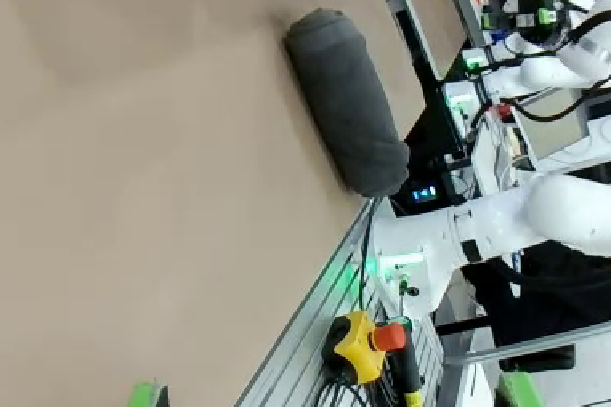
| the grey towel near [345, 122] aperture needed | 8.2 cm |
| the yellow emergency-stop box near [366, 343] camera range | 79.9 cm |
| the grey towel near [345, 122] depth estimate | 59.6 cm |
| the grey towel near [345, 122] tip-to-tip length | 21.4 cm |
